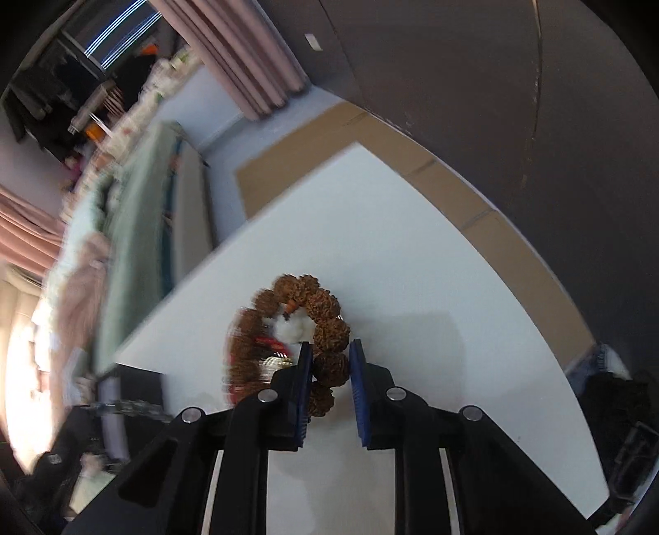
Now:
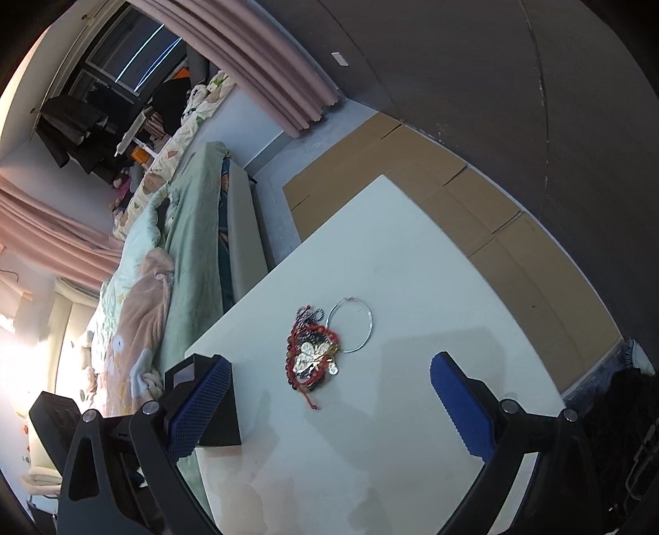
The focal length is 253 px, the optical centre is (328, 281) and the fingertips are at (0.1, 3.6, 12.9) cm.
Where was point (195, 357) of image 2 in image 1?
[119, 369]
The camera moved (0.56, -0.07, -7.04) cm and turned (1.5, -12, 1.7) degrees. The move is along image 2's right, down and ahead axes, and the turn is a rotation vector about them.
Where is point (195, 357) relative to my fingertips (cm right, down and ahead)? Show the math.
Match in image 1: (119, 369)
Lens distortion: too large to triangulate
Depth ≈ 27.3 cm
Right of the camera ≈ -16.5 cm
Down from the camera ≈ 9.4 cm
From the fingertips = (right, down, depth) - fingertips = (-16.5, 9.4, 27.3) - (0.1, 3.6, 12.9) = (-16.6, 5.8, 14.4) cm
Between the fingers? no
